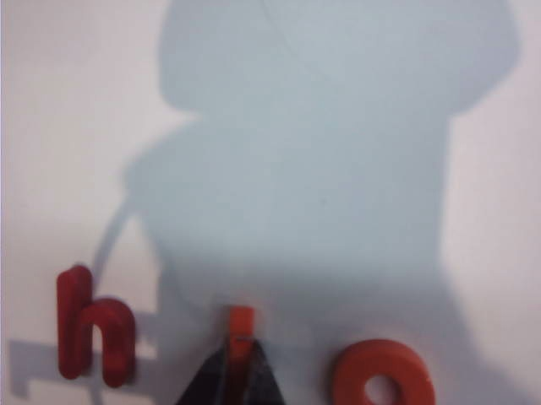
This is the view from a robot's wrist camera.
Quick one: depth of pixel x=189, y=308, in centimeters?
Roughly 9.0 cm.

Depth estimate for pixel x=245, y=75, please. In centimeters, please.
7.8 cm from the camera.

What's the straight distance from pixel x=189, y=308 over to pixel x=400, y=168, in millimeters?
About 57 mm, straight-line.

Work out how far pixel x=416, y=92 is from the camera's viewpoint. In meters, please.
It's 0.073 m away.

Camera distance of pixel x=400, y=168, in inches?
Roughly 3.0 in from the viewpoint.

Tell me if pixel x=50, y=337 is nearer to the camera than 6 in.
yep

